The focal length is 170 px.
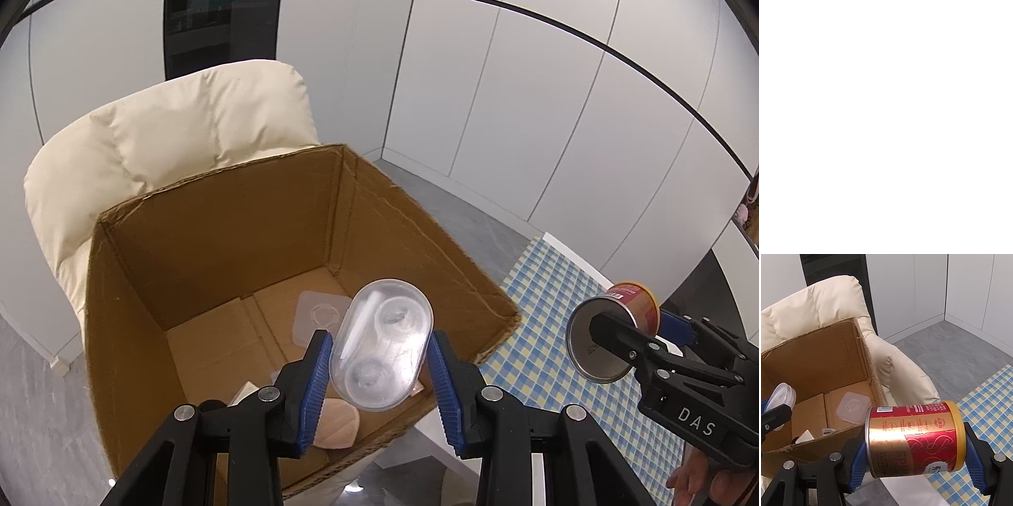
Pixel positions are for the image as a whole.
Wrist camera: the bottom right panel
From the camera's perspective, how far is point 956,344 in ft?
4.146

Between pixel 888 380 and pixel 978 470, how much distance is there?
40.2 centimetres

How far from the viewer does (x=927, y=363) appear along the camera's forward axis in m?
1.163

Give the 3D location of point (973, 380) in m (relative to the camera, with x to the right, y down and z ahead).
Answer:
(0.568, -0.001, 0.995)

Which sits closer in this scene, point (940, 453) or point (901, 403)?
point (940, 453)

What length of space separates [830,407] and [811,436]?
130 mm

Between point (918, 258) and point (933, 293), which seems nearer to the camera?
point (918, 258)

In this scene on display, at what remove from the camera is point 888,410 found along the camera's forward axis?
0.367ft

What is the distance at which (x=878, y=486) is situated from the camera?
669mm

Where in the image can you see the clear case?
(780, 397)

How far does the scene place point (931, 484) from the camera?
267mm

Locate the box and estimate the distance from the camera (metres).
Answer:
[812,362], 0.416 metres

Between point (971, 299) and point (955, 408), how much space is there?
140.6 cm

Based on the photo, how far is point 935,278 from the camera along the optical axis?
1.173m

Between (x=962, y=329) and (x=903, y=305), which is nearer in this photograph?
(x=903, y=305)

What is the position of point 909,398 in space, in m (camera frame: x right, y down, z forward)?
(0.053, 0.043, 0.390)

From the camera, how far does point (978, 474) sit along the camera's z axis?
0.066m

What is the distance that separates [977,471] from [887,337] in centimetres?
130.3

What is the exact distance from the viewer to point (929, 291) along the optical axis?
1.237m
